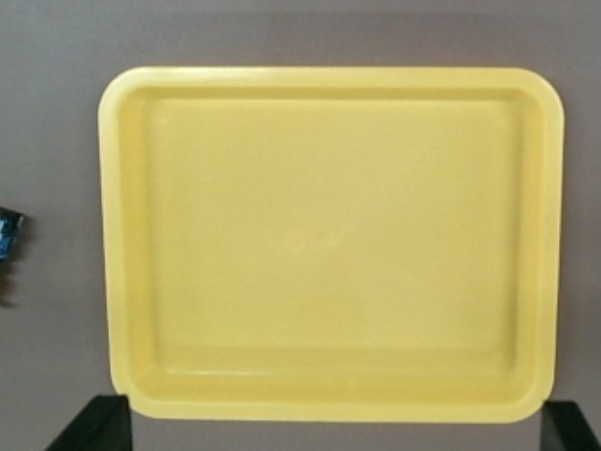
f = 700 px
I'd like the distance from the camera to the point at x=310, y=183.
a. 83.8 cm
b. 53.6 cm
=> b
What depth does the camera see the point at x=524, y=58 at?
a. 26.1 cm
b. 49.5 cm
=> b
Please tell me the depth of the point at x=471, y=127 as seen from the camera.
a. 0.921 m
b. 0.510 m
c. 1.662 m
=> b
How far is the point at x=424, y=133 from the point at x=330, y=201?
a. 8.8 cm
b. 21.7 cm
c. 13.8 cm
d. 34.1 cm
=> a
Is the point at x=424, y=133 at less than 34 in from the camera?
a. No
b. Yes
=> b
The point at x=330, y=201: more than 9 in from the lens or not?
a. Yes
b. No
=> a
